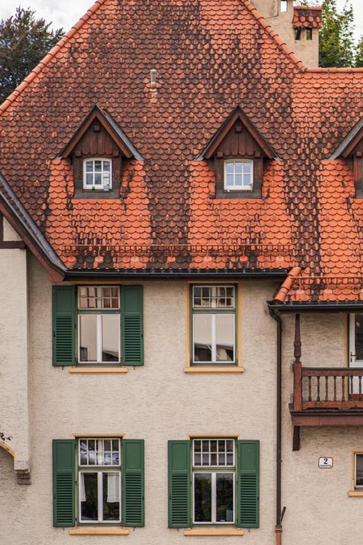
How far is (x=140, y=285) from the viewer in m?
23.4

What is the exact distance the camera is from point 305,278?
22917mm

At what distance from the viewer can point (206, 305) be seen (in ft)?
77.4

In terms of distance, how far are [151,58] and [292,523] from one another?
11.1m

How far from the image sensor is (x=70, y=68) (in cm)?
2538

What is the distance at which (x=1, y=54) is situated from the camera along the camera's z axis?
4900 centimetres

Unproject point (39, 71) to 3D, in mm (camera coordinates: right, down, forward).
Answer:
(-3310, -4693, 25407)

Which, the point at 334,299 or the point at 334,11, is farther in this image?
the point at 334,11

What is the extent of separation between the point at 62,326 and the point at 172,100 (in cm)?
583

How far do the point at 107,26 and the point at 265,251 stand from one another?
6913 mm

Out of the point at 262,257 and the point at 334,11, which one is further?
the point at 334,11

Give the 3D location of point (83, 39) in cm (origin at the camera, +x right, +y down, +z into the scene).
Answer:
(-231, -552, 2571)

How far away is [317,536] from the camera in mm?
23517

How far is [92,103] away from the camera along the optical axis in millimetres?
25038

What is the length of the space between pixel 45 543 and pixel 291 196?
934 centimetres

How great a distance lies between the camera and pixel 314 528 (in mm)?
23520

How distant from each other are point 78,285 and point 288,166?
5.42m

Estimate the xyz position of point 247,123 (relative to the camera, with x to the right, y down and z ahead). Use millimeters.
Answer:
(1452, -3262, 23700)

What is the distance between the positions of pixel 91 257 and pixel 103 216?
1085mm

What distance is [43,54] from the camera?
165ft

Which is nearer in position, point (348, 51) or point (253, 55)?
point (253, 55)
